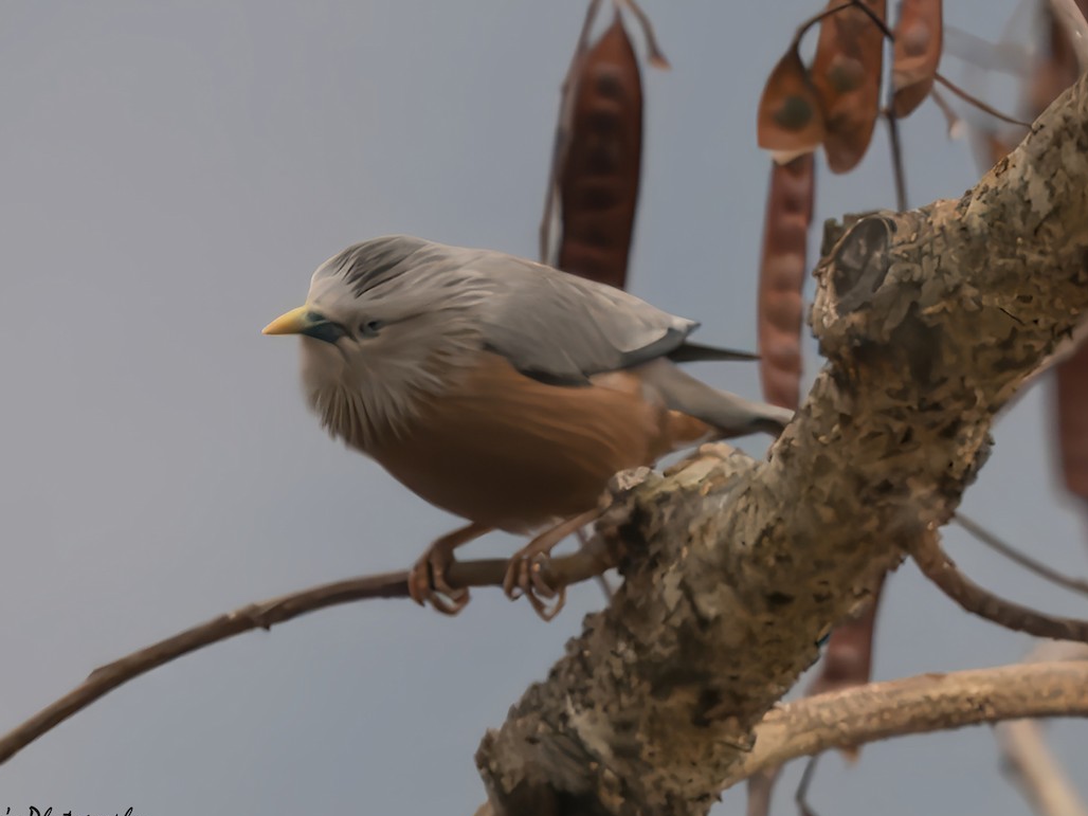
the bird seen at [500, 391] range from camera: 60 centimeters
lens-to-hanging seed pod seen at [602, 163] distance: 70 centimeters
